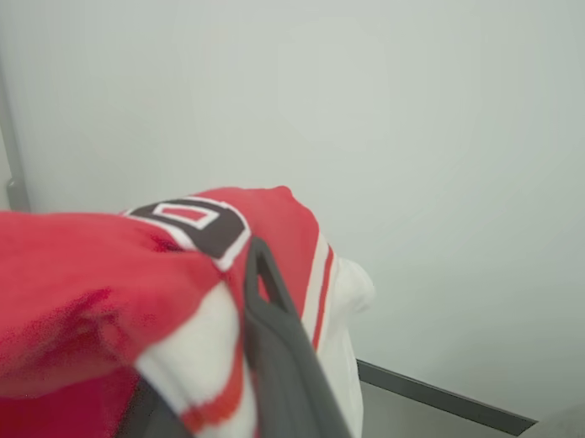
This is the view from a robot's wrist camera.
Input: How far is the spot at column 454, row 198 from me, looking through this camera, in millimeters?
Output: 630 millimeters
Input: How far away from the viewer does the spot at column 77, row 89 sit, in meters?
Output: 0.733 meters
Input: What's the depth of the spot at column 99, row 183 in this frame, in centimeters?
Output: 80.8 centimeters
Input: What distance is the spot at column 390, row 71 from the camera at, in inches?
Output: 22.9 inches
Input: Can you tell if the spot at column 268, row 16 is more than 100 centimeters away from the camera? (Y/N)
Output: N
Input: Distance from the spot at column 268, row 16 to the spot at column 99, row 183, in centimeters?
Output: 46.5 centimeters
